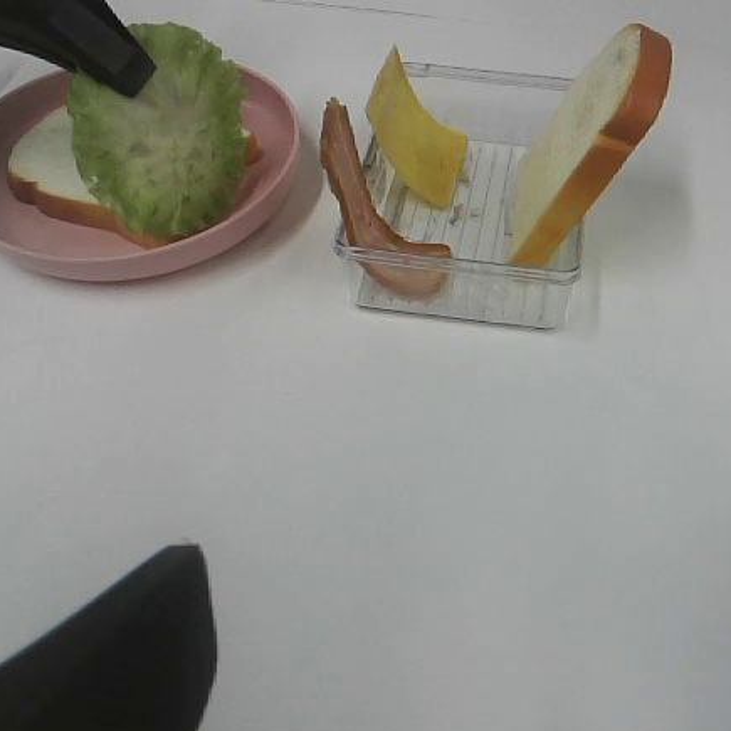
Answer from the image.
Question: Tell me how the hand must move, in its own frame, to be at the lettuce. (Unit: centimetres) Round it.
Answer: Go 17 centimeters left, 2 centimeters up and 39 centimeters forward.

